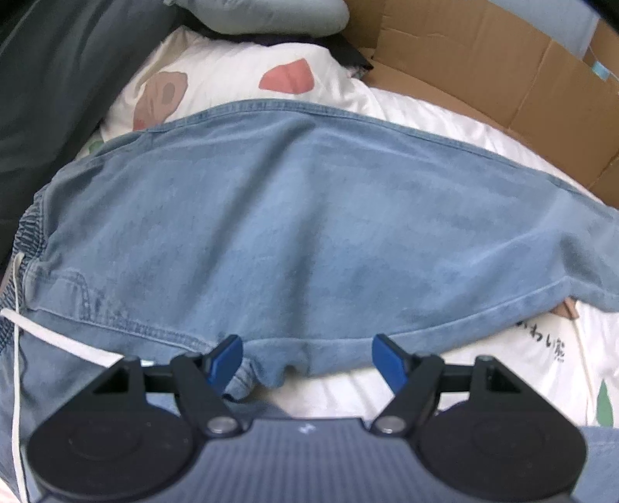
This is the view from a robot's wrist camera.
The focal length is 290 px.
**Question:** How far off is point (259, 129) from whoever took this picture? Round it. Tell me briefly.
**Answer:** 25 cm.

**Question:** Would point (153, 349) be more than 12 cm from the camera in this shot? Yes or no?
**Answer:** Yes.

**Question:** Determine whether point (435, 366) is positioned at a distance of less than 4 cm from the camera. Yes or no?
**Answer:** No.

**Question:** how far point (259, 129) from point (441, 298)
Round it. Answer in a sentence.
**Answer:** That's roughly 22 cm.

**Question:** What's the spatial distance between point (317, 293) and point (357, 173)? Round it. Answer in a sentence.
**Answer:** I get 11 cm.

